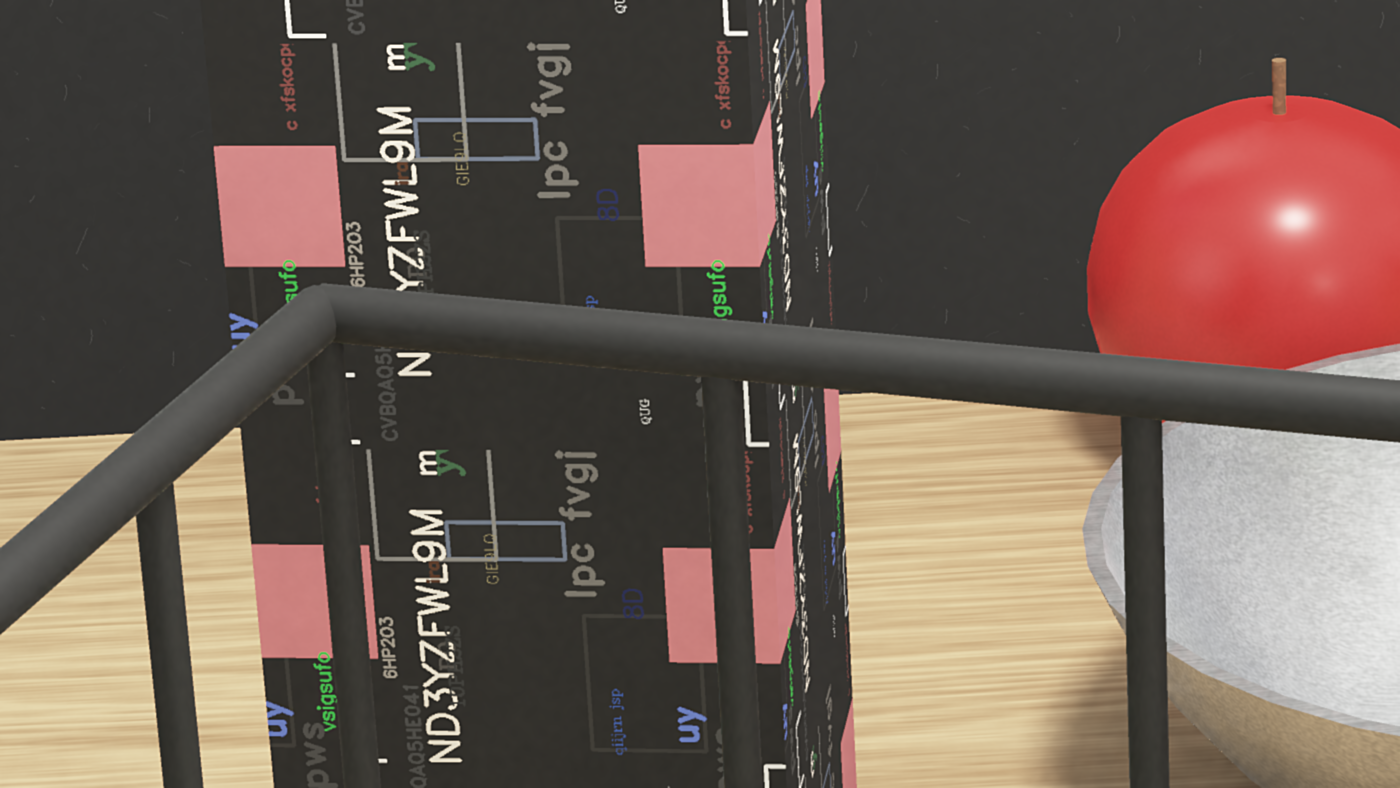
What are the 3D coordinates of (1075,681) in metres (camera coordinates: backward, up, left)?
(-0.895, -0.049, -0.064)

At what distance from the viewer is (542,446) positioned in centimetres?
68.1

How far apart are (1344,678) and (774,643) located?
20.8 centimetres

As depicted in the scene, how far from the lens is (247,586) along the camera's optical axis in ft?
3.12

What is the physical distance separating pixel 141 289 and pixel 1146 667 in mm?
736

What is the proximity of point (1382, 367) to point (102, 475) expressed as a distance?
0.37 m

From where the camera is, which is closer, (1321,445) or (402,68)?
(402,68)

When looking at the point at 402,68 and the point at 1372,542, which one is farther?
the point at 1372,542

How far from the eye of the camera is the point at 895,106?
4.236ft

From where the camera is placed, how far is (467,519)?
687 millimetres

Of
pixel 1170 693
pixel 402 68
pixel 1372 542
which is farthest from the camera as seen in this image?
pixel 1372 542

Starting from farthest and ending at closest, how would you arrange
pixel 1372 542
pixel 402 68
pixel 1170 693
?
pixel 1372 542, pixel 1170 693, pixel 402 68

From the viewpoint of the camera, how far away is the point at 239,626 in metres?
0.93

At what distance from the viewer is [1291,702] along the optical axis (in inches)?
30.47

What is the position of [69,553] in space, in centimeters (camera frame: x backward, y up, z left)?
(-55.8, -1.7, 6.7)

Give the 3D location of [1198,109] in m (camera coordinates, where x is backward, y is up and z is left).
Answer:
(-1.293, 0.070, -0.123)

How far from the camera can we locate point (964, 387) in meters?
0.59

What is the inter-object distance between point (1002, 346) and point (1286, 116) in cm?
37.6

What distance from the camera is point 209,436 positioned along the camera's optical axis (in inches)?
23.13

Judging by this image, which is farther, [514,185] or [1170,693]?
[1170,693]

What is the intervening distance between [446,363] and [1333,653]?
0.800ft

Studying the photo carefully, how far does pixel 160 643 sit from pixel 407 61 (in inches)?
4.15

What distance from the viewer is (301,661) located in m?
0.70
